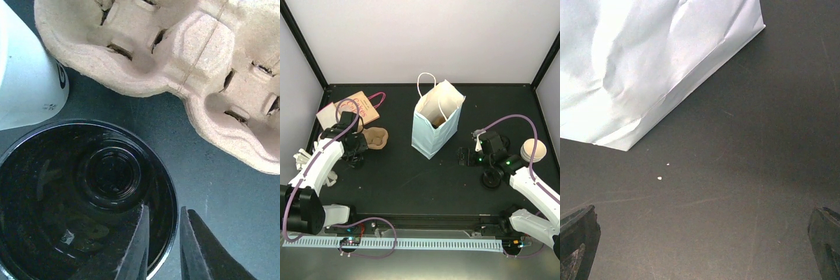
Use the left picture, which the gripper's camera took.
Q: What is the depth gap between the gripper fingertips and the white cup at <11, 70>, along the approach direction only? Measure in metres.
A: 0.027 metres forward.
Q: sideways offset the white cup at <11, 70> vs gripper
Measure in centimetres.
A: My estimate is 6.6 centimetres left.
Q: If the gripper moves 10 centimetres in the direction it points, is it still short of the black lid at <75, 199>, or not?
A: Nope
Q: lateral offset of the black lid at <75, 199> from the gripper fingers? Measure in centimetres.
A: Best guess: 5.9 centimetres left.
